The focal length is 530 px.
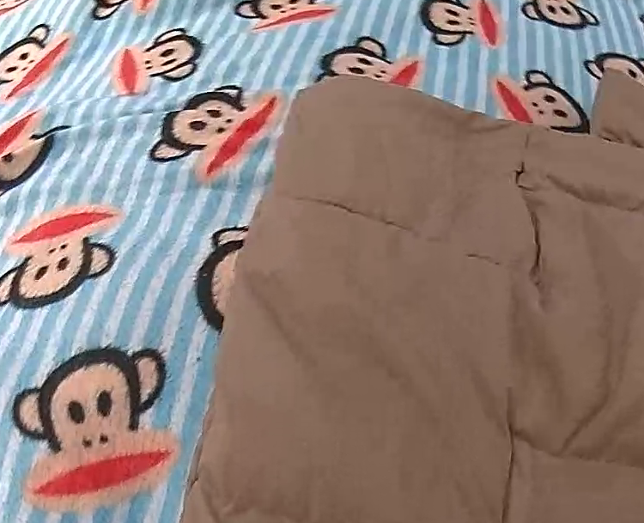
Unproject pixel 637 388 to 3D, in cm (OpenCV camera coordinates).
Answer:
(11.2, 3.9, 15.9)

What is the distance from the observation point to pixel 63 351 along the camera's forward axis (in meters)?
0.235

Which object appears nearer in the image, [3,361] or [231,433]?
[231,433]

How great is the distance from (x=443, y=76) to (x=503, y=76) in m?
0.045

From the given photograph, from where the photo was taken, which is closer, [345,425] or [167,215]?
[345,425]

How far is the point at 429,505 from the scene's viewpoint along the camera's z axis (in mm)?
142

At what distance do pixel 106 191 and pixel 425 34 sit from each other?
0.260 metres

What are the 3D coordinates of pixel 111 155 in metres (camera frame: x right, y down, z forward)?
(-0.131, -0.073, 0.312)

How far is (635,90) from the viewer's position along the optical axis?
0.978 feet

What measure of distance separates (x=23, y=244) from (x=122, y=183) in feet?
0.225

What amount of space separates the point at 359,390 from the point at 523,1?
0.420m

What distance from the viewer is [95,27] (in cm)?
38.4

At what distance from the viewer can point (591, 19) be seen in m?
0.413

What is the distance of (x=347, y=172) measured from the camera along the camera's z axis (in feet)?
0.683

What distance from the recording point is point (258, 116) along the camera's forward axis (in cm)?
32.4

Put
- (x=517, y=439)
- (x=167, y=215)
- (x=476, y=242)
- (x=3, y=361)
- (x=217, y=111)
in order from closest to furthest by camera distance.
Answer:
(x=517, y=439), (x=476, y=242), (x=3, y=361), (x=167, y=215), (x=217, y=111)

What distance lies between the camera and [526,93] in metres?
0.351

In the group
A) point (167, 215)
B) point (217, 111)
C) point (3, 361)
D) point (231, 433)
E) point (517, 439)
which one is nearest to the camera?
point (231, 433)

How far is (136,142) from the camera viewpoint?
1.038 feet

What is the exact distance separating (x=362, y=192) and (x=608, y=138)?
17.8 cm

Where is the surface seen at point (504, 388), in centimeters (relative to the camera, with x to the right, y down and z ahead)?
(6.2, 4.1, 16.7)

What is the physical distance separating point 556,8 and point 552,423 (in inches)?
16.21

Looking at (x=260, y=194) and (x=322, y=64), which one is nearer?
(x=260, y=194)
